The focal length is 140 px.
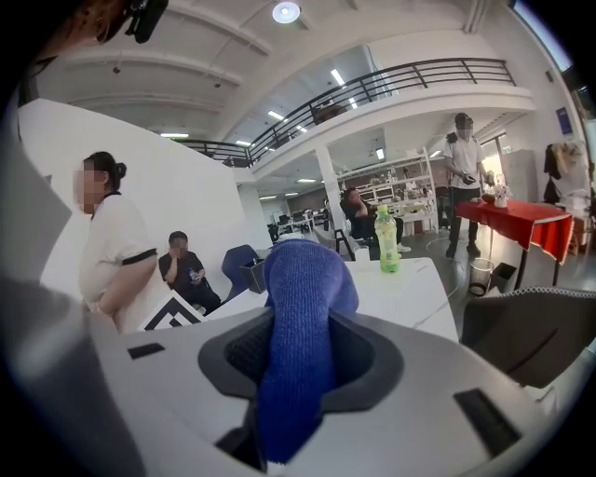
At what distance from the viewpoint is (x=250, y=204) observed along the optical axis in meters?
5.421

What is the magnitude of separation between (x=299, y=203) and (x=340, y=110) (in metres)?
5.241

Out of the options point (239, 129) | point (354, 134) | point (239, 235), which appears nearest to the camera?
point (239, 235)

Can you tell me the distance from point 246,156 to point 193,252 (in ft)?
13.277

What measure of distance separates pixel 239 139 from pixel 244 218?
20.639 feet

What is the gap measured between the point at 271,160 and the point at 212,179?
223.4 centimetres

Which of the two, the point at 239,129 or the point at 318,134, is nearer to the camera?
the point at 318,134

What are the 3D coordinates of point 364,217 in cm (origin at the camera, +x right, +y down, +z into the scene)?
(93.2, -30.8, 196.6)

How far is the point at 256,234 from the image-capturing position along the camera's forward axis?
5461 mm

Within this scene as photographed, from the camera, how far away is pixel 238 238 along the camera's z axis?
2.118 meters

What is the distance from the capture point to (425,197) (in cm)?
225.7

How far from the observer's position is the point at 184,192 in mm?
1486

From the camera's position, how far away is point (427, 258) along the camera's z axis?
16.01 inches

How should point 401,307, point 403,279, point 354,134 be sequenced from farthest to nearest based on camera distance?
point 354,134 > point 403,279 > point 401,307

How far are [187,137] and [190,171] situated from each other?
5.658m

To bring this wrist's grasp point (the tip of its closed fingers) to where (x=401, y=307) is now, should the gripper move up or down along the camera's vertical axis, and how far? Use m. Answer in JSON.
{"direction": "down", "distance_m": 0.110}

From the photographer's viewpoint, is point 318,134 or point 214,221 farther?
point 318,134

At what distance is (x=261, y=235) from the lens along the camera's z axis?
222.94 inches

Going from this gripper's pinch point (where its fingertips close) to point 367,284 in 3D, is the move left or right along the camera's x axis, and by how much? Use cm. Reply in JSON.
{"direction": "right", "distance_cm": 21.2}

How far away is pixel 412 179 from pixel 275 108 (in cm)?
583.9

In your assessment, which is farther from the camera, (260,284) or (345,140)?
(345,140)

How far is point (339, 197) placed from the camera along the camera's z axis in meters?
3.100

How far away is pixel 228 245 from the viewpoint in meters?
1.944

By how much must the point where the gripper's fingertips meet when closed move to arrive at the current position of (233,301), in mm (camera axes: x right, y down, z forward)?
(-278, 211, 420)

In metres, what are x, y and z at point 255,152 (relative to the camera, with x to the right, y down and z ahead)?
(-1.545, -2.903, 4.189)

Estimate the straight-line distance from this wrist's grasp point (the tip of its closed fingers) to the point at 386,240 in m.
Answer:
0.397

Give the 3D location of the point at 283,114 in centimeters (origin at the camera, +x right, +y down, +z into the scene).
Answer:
(-79.7, -552.5, 502.8)
